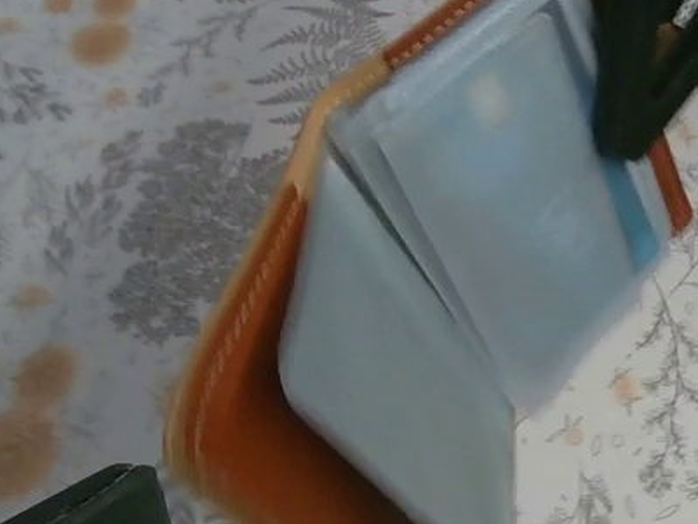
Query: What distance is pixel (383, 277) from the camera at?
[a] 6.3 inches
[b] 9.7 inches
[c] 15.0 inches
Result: a
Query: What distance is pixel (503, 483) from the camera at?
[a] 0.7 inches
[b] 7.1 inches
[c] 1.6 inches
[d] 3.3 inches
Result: b
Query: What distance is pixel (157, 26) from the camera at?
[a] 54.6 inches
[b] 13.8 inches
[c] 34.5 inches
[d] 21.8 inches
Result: d
